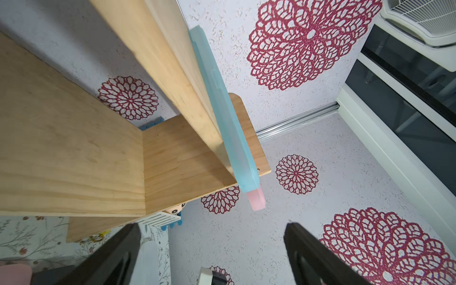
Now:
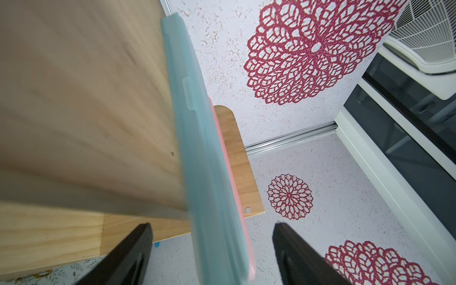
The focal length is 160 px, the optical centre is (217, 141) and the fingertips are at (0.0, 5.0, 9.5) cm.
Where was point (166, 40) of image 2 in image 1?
[194, 46]
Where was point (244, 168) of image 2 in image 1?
[253, 140]
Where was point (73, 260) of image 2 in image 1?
[130, 214]
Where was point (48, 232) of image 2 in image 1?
[114, 192]
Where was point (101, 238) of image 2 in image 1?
[145, 202]
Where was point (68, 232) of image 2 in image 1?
[125, 195]
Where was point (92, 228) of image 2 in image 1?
[139, 194]
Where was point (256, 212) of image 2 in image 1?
[264, 171]
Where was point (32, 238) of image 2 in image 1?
[106, 194]
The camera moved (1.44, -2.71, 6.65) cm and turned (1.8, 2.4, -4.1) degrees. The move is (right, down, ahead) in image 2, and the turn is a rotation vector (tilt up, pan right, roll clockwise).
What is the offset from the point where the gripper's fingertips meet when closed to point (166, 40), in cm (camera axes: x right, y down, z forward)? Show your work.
Same point in image 1: (194, 46)
Lens distortion: small
Corrected for the turn = (194, 46) rotated by (-1.8, -2.4, 4.1) degrees = (194, 51)
Shift in x = 194 - 166 = 28 px
Pixels from centre = 194 - 217 = -23 px
Depth = (focal length · move right - pixels from centre · move ahead) / shift = (160 · 1.44 - (-23) · 6.65) / 28 = (230.4 - (-152.95)) / 28 = 383.35 / 28 = 13.7 cm
Right of the camera ≈ -4.4 cm
Down from the camera ≈ -8.1 cm
From the fingertips = (right, down, depth) - fingertips = (-4.4, -8.1, 13.7) - (0.0, 5.0, 9.5) = (-4.4, -13.1, 4.2) cm
Is that point where the fingertips would close? no
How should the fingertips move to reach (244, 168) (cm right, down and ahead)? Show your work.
Same point in image 1: (253, 140)
Lens distortion: small, but non-square pixels can throw off triangulation
Depth ≈ 26.1 cm
Right of the camera ≈ 4.4 cm
Down from the camera ≈ 4.1 cm
From the fingertips = (right, down, depth) - fingertips = (4.4, 4.1, 26.1) - (0.0, 5.0, 9.5) = (4.4, -0.9, 16.6) cm
Is that point where the fingertips would close? no
